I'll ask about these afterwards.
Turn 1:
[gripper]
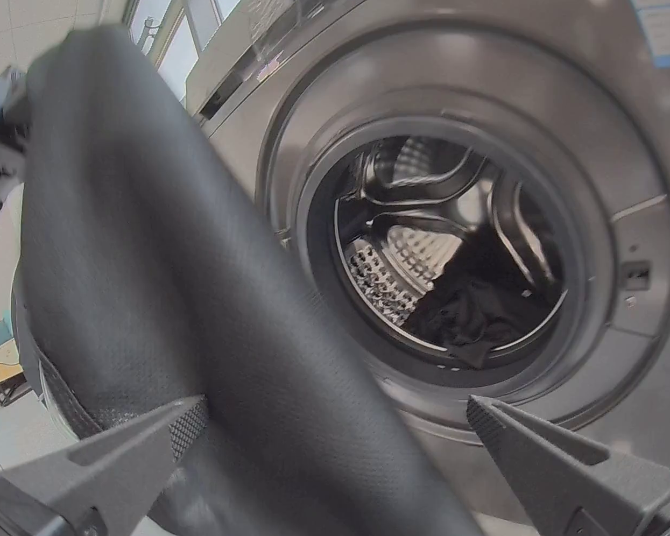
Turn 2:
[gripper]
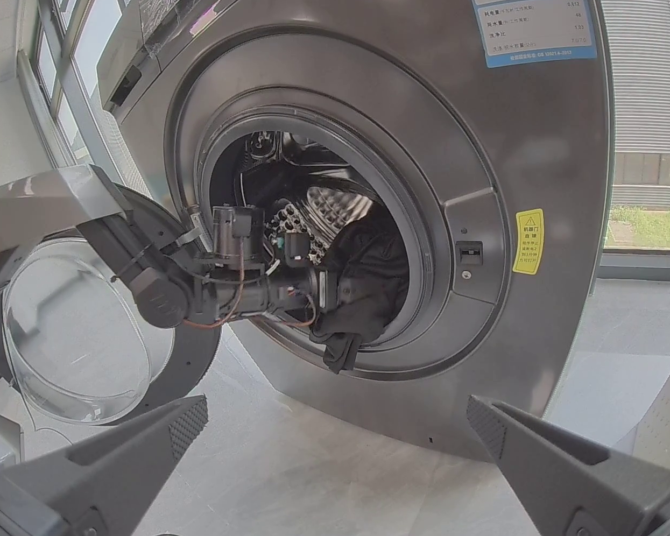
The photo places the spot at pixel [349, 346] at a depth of 0.349 meters.
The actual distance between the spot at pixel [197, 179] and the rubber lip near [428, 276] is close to 0.299 meters.
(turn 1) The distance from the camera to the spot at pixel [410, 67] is 0.175 meters.
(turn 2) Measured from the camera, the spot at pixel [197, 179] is 0.328 meters away.
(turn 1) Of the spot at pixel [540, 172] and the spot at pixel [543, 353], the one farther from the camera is the spot at pixel [543, 353].
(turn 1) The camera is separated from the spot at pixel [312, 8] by 0.183 meters.
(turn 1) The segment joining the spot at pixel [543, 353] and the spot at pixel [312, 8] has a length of 0.360 meters.
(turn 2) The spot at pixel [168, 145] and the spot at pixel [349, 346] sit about 0.354 meters from each other.
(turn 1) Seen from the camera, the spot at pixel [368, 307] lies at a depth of 0.418 meters.
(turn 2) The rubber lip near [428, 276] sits 0.246 meters from the camera.
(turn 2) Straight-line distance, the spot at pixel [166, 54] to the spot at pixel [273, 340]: 0.458 meters.
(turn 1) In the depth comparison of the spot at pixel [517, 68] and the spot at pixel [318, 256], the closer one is the spot at pixel [517, 68].
